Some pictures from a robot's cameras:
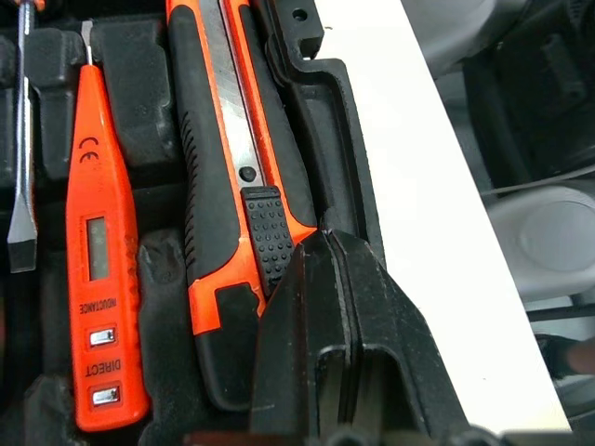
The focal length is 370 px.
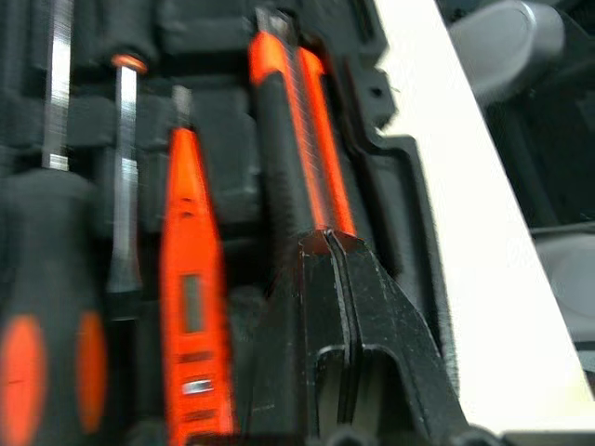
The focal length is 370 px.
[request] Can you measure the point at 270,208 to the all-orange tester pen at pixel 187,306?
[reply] Approx. 3.9 cm
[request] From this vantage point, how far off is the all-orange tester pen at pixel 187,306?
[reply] Approx. 10.5 cm
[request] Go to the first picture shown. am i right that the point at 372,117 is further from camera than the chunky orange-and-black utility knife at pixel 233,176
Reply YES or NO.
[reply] YES
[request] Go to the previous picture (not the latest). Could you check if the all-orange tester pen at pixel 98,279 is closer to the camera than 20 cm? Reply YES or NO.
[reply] YES
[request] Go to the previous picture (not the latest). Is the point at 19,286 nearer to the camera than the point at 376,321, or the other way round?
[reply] The point at 376,321
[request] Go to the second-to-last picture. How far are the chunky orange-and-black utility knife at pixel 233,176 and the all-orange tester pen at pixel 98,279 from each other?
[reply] Approx. 4.4 cm
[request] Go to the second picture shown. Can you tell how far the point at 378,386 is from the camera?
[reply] Approx. 6.0 cm
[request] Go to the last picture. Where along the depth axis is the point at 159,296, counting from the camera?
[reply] Approx. 11.4 cm
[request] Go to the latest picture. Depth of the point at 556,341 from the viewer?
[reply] Approx. 13.8 cm
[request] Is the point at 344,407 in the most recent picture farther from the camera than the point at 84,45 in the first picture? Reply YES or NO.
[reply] NO
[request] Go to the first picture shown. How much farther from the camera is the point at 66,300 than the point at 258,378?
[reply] Approx. 4.2 cm
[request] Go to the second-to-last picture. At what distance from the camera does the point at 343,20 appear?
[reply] Approx. 15.1 cm
